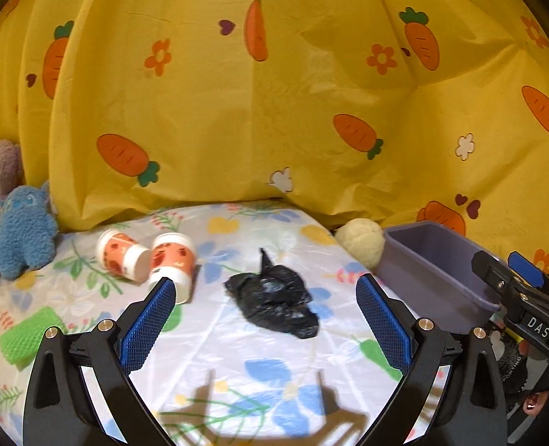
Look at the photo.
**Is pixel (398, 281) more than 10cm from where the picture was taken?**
Yep

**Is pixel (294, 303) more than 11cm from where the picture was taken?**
Yep

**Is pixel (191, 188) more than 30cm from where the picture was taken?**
Yep

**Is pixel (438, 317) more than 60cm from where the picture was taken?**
Nope

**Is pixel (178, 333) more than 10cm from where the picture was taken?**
Yep

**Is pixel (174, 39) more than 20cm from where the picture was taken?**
Yep

